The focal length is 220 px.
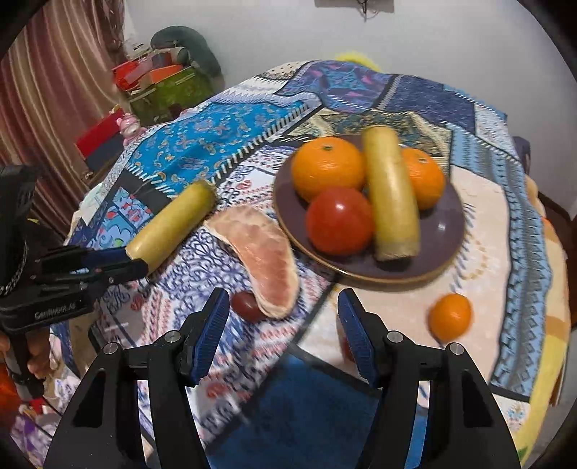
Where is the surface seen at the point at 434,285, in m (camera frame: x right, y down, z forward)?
(0.126, 0.038, 0.150)

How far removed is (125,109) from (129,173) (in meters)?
1.423

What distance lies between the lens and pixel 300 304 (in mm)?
158

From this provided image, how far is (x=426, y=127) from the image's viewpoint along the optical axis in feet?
0.916

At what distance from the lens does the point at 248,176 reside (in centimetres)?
23.9

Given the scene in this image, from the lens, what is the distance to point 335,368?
0.127 metres

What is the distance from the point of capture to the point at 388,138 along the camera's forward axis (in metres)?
0.147

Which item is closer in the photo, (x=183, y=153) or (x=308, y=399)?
(x=308, y=399)

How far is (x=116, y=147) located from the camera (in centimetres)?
72.3

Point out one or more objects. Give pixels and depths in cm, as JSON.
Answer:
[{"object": "tomato", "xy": [339, 220], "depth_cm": 14.0}, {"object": "small orange", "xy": [450, 316], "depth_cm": 11.5}, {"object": "brown plate", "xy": [443, 245], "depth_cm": 15.2}, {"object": "dark grape", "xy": [247, 307], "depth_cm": 15.0}, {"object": "pink pomelo segment", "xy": [268, 260], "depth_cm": 15.7}]

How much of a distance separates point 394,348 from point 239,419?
0.115 meters

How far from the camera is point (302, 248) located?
0.164 m

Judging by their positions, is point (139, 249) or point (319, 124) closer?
point (139, 249)

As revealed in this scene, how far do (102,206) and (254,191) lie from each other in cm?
28.0

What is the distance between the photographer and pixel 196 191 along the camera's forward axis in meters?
0.204

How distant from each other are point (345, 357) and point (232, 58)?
162.6 cm

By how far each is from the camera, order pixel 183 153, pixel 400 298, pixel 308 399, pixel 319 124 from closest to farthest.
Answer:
pixel 308 399 → pixel 400 298 → pixel 183 153 → pixel 319 124

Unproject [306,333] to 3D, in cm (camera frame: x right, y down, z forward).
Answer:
(1.7, 6.5, 14.4)
